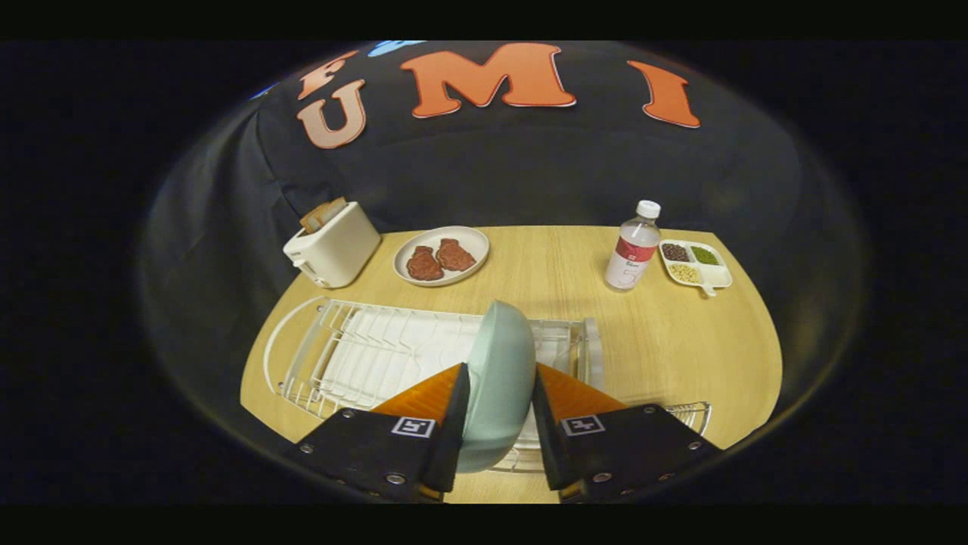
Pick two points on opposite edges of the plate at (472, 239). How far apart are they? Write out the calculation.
True size: about 19.5 cm
Opposite edges: (394, 268), (489, 244)
Size in the image = sqrt((489 - 394)^2 + (268 - 244)^2) = 98 px
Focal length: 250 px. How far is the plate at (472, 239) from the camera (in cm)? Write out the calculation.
Distance = focal length * true size / size in the image = 250 * 19.5 / 98 = 49.7 cm
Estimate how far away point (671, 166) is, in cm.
36.1
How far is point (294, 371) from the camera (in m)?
0.28
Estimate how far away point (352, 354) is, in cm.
35.0
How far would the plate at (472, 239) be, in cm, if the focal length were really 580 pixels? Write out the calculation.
Distance = focal length * true size / size in the image = 580 * 19.5 / 98 = 115.4 cm
